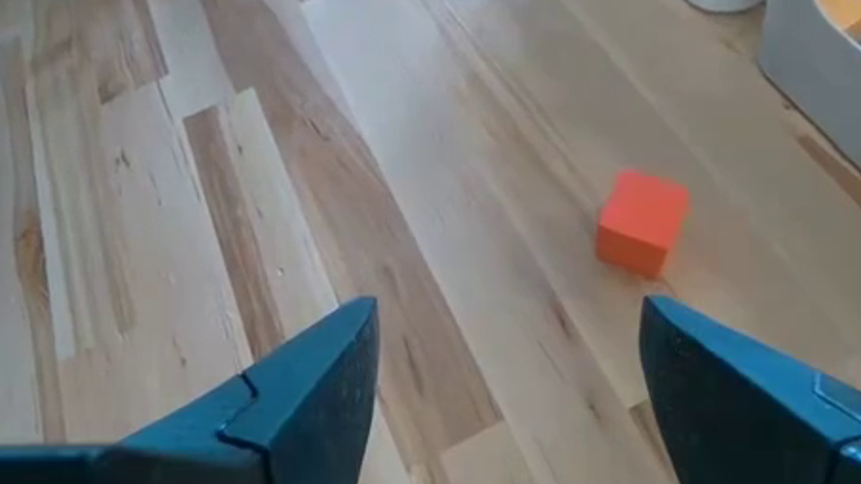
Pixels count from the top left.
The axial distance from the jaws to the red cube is 13.3 cm.
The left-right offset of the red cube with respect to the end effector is 6.2 cm right.
